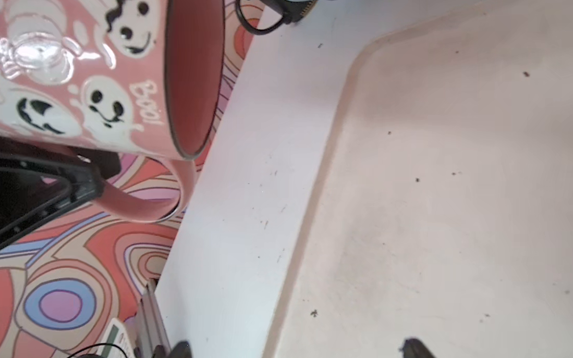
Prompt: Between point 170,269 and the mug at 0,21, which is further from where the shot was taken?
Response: point 170,269

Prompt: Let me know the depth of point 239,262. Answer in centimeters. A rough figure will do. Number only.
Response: 46

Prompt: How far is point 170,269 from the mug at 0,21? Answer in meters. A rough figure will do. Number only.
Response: 0.62

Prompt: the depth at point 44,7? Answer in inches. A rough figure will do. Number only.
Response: 4

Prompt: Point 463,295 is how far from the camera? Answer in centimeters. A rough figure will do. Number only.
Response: 21

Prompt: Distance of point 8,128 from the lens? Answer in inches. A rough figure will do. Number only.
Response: 5

